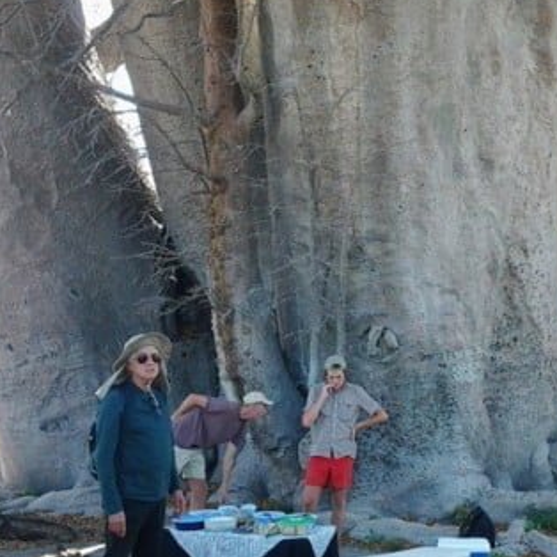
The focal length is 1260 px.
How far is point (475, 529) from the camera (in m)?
8.625
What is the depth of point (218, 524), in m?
7.711
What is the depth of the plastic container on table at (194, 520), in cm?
775.0
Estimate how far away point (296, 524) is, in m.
7.660
